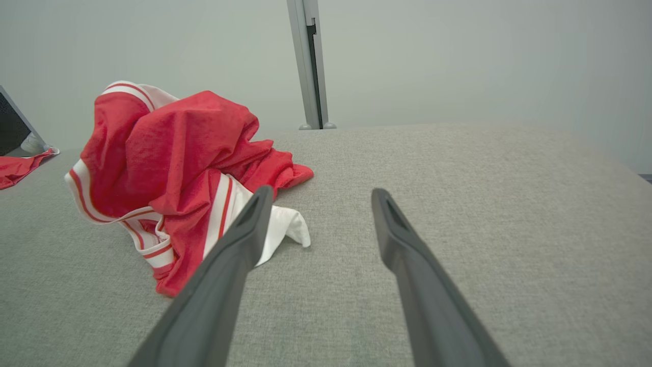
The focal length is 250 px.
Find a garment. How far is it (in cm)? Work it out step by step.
Position in the image: (166, 175)
Edges: (116, 222), (238, 104)
Span in the image = √((238 − 116)² + (222 − 104)²) = 170 px
True span ≈ 15.1 cm
Depth = focal length × true span ÷ span in the image = 250 × 15.1 ÷ 170 = 22.2 cm
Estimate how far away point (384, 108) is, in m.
0.675
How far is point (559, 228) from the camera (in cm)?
21.2
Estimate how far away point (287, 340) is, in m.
0.163
